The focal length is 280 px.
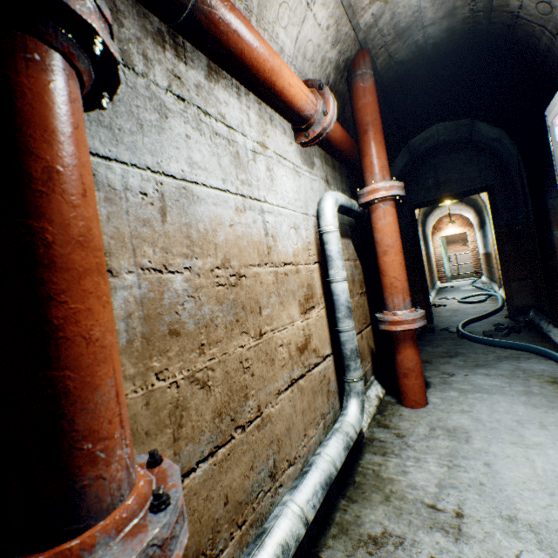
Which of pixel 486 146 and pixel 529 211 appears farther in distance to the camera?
pixel 486 146

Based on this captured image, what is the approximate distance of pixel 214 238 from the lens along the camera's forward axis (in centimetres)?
113

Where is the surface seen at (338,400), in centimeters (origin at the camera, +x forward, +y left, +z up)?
(191, -41, -83)

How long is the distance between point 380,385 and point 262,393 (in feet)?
5.72

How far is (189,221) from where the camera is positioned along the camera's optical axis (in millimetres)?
1035

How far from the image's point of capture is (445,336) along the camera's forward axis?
4.17 meters

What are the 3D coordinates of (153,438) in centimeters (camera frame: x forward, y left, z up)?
(81, 36, -46)

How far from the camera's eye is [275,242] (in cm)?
152

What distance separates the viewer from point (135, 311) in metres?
0.82

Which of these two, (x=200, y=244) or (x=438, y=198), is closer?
(x=200, y=244)

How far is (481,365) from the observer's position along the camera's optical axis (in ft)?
9.43

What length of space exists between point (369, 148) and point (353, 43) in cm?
80

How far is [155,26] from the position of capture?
102cm

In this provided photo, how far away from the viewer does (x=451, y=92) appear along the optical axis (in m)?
3.28

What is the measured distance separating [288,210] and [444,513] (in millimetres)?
1700

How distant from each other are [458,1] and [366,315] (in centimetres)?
257

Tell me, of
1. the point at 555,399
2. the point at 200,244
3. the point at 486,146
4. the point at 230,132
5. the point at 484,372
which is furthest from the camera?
the point at 486,146

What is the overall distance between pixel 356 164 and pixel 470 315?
4326 mm

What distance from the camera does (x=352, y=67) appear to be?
7.56 feet

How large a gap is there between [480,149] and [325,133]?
4134mm

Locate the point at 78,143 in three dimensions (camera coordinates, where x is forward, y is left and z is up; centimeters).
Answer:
(57, 41, 28)

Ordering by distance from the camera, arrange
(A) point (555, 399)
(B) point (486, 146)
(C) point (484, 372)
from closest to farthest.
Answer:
(A) point (555, 399)
(C) point (484, 372)
(B) point (486, 146)

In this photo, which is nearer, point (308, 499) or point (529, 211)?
point (308, 499)
